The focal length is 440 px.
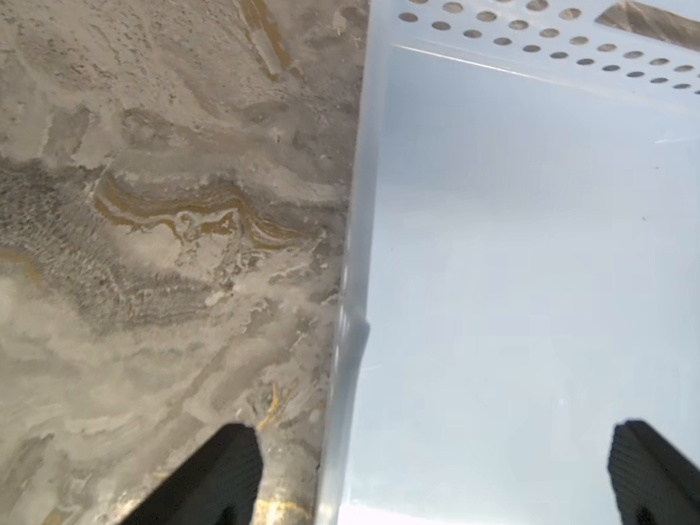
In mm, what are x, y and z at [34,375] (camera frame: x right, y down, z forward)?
(-111, 36, 192)

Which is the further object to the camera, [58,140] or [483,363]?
[483,363]

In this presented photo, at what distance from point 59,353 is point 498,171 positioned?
19.0 centimetres

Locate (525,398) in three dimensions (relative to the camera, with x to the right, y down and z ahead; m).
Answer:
(0.086, 0.061, 0.210)

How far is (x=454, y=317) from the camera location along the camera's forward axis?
0.667ft

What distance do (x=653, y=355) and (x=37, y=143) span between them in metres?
0.292

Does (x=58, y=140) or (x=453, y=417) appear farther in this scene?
(x=453, y=417)

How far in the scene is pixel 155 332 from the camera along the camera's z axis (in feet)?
0.638

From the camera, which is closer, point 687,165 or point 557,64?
point 557,64

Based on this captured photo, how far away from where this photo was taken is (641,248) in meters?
0.210

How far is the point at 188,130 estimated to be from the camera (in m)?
0.190

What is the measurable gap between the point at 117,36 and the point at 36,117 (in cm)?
4.0

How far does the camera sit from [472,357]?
0.205 metres

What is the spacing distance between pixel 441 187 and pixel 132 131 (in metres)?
0.128

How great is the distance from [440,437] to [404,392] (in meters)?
0.027

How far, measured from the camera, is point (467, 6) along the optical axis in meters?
0.156

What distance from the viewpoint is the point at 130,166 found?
0.189 meters

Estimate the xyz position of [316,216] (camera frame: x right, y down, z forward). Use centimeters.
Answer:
(-1.3, -2.0, 19.7)

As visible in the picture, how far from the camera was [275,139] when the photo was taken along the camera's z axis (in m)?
0.193

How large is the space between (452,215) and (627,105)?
0.377ft

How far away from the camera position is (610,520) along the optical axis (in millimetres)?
219
